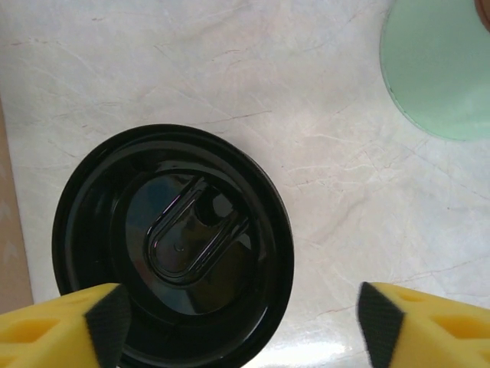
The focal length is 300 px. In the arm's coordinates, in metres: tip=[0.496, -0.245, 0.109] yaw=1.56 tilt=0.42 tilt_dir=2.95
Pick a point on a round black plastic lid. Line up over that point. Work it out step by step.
Round black plastic lid: at (172, 245)
Where the gripper would land: (234, 256)
Gap right in the image: about -0.029 m
Gap up in the image: about 0.006 m
Image right, in the arm's axes = (cos(yaw), sin(yaw)) = (cos(1.56), sin(1.56)) = (0.011, 1.000)
Image up, in the arm's axes = (-sin(yaw), cos(yaw)) = (-1.000, 0.011)
Move = gap right * image right + gap up * image up = -0.029 * (0.011, 1.000) + 0.006 * (-1.000, 0.011) = (-0.006, -0.029) m
Target = tip + move = (0.496, -0.245) + (-0.006, -0.029) = (0.490, -0.274) m
Distance to move = sqrt((-0.006)^2 + (-0.029)^2) = 0.030 m
Lined up before the move (within 0.02 m)? 0.030 >= 0.02, so no
